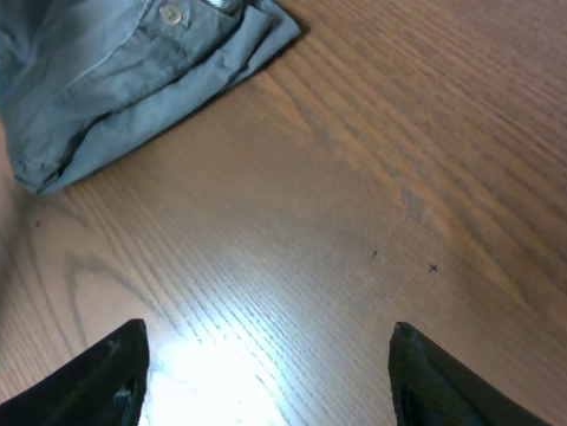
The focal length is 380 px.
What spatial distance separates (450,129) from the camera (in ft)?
0.884

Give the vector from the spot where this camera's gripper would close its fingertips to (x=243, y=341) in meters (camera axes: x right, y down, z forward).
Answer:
(-0.025, 0.059, 0.183)

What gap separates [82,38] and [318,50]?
0.191m

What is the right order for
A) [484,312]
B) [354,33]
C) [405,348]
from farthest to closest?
[354,33] > [484,312] > [405,348]

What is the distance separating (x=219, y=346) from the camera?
0.282 m

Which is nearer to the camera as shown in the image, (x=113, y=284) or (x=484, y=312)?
(x=484, y=312)

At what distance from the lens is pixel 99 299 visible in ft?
1.034

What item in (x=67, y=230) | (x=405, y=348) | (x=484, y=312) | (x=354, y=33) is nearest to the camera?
(x=405, y=348)

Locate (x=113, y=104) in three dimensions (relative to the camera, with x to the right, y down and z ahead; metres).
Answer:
(-0.145, -0.092, 0.321)

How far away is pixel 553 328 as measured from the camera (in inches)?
9.16

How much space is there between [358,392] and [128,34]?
319 millimetres

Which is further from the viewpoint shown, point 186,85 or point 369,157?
point 186,85

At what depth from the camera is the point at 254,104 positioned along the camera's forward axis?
0.312 meters

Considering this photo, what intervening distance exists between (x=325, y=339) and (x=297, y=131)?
0.154 meters

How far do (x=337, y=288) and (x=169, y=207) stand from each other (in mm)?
150

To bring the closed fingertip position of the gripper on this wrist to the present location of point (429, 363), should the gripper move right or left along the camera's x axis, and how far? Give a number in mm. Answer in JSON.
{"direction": "right", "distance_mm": 32}

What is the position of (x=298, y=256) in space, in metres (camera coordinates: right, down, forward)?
(0.010, 0.031, 0.280)

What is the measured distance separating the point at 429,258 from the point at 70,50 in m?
0.318

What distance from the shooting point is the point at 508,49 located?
27.0cm

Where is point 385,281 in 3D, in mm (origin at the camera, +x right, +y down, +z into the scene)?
(69, 46, 262)

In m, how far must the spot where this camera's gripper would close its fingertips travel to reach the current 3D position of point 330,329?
0.179

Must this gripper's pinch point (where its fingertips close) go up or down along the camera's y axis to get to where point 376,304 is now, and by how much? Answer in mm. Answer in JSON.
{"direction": "down", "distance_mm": 27}

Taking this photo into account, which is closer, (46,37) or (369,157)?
(369,157)

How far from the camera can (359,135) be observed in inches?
11.23

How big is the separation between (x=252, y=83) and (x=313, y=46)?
57mm

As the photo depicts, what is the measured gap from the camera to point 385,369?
0.251 meters

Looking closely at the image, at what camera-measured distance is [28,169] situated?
323mm
